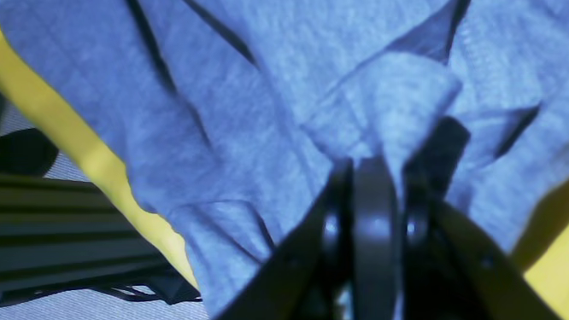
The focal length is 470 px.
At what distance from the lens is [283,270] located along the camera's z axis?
8.3 centimetres

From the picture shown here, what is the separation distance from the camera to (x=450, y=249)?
0.09 m

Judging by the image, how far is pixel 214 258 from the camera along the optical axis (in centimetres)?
21.0

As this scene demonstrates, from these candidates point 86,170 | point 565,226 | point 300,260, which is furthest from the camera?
point 86,170

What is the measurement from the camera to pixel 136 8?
10.82 inches

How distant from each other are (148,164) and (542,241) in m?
0.19

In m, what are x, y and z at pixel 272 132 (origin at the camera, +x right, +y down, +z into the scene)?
(-0.005, -0.013, 0.235)

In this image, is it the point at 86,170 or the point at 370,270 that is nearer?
the point at 370,270

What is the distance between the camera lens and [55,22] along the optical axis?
0.28 metres

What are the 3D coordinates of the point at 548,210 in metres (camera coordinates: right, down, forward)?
(0.123, 0.023, 0.199)

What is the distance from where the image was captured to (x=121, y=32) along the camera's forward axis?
0.27 meters

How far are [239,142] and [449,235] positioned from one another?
16.2 centimetres

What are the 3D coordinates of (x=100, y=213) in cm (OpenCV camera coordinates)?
(-13.2, 4.2, 38.0)

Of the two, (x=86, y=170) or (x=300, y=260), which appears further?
(x=86, y=170)

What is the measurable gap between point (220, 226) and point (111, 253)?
20.1 cm

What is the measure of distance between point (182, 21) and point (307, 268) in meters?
0.20

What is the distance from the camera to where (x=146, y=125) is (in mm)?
243

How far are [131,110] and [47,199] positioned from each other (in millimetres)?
133

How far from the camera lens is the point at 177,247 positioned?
25.5 cm

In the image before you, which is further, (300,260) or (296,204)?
(296,204)

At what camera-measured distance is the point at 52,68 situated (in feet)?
0.91

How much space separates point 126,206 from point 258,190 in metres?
0.08

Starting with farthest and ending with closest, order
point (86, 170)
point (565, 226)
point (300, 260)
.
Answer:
point (86, 170)
point (565, 226)
point (300, 260)
